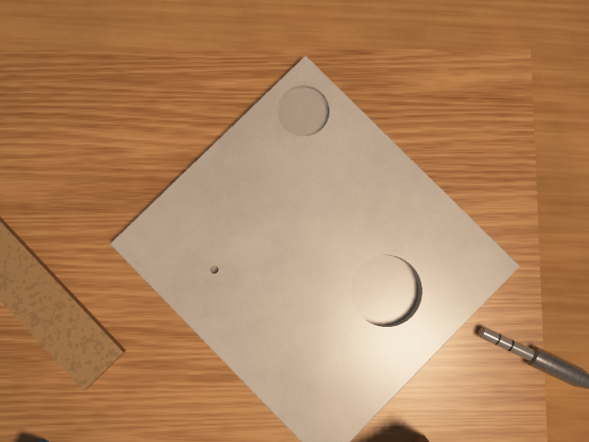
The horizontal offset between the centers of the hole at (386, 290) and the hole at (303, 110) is 4 inches.
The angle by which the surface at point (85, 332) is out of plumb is 90°.
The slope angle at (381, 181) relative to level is 0°.
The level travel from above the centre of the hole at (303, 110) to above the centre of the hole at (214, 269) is 4 inches.
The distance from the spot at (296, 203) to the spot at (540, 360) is 6 inches.
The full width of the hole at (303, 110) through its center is 1 inch.
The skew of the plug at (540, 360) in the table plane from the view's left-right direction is 25°.
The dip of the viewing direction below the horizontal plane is 85°.
